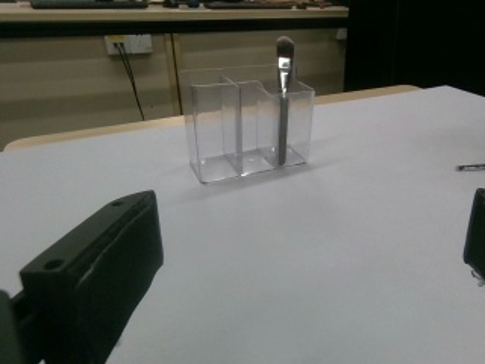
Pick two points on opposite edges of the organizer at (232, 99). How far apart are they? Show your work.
True size ~ 11.2 cm
Edge pixels: (244, 68), (256, 172)
Size in pixels = sqrt((256 - 244)**2 + (172 - 68)**2) = 105 px
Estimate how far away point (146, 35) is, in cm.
132.8
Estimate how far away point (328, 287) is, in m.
0.23
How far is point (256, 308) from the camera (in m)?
0.21
